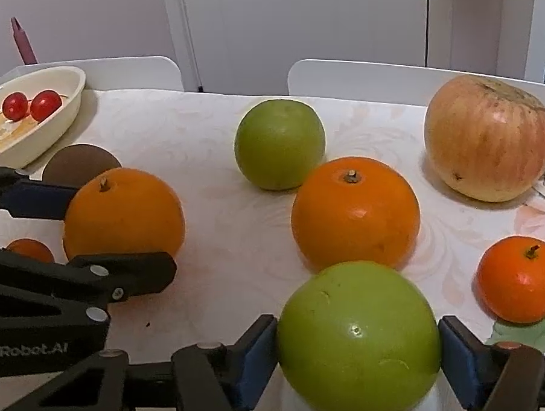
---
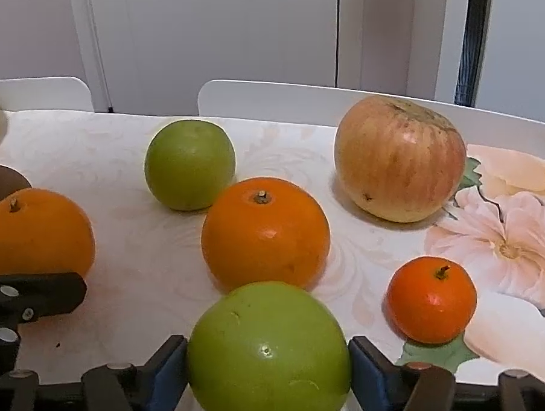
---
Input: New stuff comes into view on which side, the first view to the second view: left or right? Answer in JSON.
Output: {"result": "right"}
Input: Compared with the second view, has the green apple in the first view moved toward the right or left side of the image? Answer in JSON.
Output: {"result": "right"}
